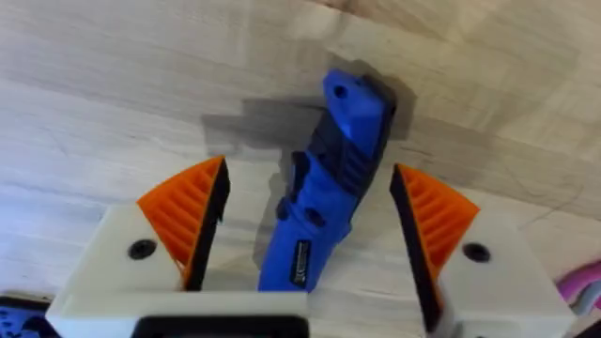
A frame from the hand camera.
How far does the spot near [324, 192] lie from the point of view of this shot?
21.8 cm

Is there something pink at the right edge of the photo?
Yes, there is.

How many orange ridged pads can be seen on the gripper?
There are two orange ridged pads.

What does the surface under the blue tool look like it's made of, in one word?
Wood

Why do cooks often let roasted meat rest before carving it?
Resting helps the meat keep more of its juices when it is cut.

